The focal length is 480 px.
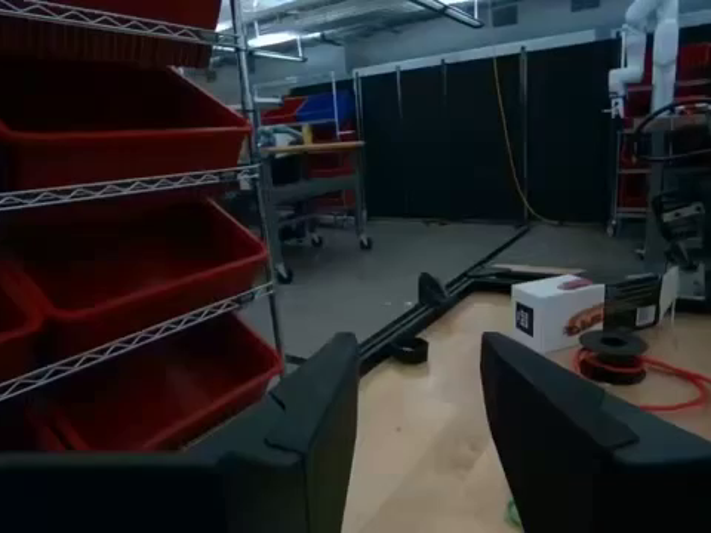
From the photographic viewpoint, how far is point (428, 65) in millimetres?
4573

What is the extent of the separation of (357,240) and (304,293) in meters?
1.50

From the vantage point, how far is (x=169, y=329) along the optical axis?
1.13 metres

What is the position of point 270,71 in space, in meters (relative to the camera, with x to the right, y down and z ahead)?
(-0.961, -2.214, 5.517)

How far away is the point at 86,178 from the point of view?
3.162 feet

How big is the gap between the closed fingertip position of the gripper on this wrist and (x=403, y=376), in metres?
0.44

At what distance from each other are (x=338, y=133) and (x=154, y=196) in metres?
3.75

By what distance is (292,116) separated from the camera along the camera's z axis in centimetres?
468.0

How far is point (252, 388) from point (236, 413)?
7.7 cm

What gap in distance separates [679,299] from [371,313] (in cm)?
213.2

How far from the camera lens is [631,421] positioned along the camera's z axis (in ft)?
0.21

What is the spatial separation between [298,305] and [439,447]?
8.558ft

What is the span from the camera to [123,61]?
1119 mm

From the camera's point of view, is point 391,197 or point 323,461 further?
point 391,197

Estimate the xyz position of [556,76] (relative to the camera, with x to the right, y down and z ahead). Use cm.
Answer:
(172.0, -163.1, 401.1)

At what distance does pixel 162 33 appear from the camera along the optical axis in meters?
1.11

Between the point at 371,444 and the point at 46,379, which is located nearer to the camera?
the point at 371,444

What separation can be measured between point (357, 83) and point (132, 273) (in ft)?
14.14

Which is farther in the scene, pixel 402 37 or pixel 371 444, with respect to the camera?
pixel 402 37

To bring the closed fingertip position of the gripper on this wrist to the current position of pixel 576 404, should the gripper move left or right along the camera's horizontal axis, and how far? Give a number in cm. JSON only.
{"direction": "right", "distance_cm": 1.7}

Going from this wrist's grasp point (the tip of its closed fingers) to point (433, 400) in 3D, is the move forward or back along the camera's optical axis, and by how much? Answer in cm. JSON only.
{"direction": "forward", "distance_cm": 37.1}

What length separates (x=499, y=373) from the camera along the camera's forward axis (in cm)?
9.2

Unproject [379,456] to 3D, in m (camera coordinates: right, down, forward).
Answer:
(0.021, 0.160, 0.401)

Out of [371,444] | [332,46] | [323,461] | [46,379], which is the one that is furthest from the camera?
[332,46]

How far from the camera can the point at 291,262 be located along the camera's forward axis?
4015 millimetres

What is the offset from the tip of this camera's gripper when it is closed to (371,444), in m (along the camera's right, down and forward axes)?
(-0.002, 0.136, 0.310)

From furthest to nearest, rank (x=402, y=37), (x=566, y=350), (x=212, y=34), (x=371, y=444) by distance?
(x=402, y=37) → (x=212, y=34) → (x=566, y=350) → (x=371, y=444)
